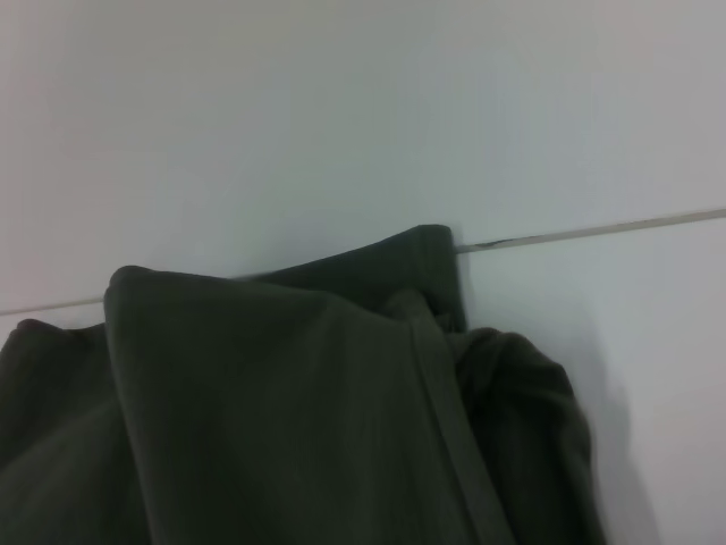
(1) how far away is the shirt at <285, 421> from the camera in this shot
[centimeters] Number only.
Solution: 25.0
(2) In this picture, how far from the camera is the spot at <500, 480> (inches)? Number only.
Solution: 9.3
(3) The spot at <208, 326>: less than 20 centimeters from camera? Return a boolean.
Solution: false
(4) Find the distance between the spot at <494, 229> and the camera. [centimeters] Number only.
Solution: 30.8
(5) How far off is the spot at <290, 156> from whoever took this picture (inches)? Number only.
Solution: 15.3
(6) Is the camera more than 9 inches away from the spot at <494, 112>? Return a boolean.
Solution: true
